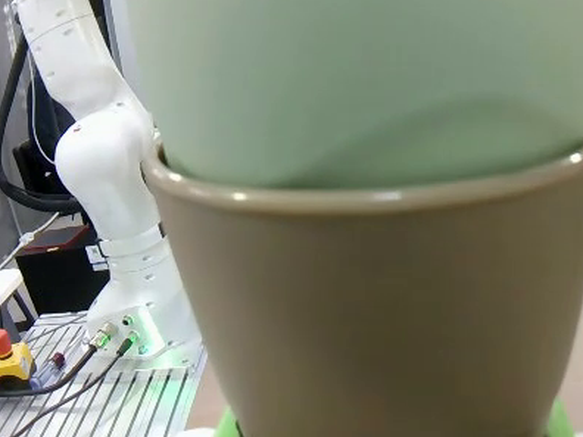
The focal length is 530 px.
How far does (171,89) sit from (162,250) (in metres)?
0.79

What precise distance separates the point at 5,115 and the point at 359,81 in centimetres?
105.5

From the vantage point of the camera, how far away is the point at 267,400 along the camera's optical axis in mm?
84

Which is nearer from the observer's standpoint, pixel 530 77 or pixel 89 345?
pixel 530 77

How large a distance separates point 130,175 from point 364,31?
0.76 metres

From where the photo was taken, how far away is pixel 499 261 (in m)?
0.06

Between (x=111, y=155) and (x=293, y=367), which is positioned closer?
(x=293, y=367)

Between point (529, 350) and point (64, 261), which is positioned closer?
point (529, 350)

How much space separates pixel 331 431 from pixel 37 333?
1.06 meters

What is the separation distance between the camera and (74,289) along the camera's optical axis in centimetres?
222.4

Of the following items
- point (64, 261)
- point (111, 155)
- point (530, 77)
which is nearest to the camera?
point (530, 77)

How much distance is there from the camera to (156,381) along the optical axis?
78.6cm

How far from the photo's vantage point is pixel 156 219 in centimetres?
82.0

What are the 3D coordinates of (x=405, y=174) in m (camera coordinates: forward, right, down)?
(0.062, 0.014, -0.005)

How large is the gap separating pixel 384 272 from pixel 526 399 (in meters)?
0.04

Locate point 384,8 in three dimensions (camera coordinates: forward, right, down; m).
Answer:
(0.054, 0.010, -0.023)

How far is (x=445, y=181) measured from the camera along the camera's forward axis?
0.203 ft

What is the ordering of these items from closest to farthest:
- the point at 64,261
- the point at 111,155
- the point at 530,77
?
the point at 530,77 → the point at 111,155 → the point at 64,261

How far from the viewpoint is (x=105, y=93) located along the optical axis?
75.1 centimetres

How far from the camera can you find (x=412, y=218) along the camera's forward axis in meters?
0.06

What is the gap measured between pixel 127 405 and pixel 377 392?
2.494 feet

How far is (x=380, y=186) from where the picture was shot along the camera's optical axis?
63 mm

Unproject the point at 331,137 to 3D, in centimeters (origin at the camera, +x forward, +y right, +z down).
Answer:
(6.1, 0.5, -0.9)
